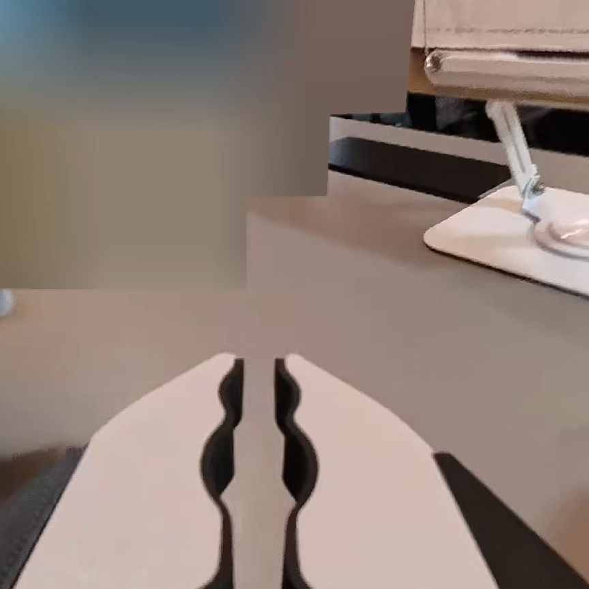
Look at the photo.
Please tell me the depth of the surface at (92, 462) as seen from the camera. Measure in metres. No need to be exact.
around 0.09 m

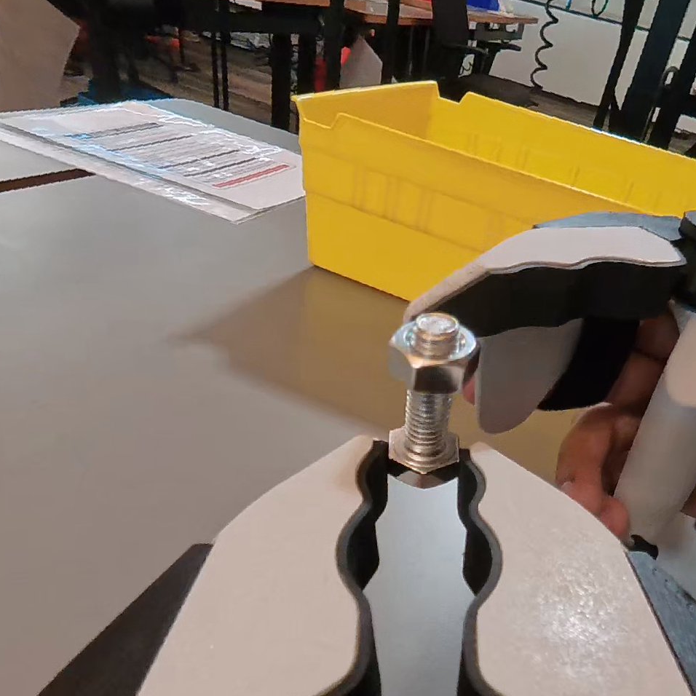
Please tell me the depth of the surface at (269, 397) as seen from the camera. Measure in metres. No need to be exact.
around 0.31 m

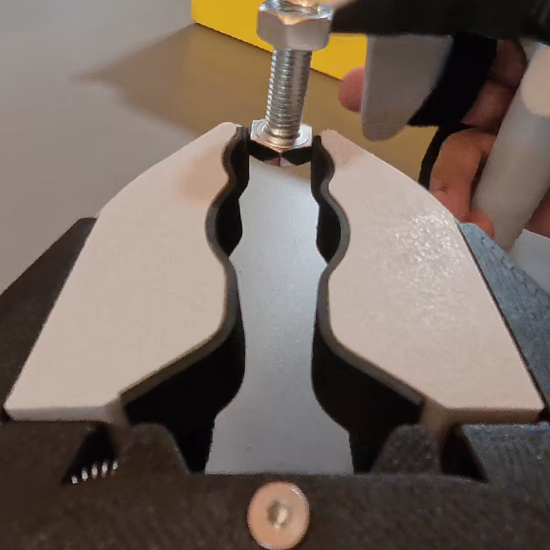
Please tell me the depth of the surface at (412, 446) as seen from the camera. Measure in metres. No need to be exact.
around 0.06 m

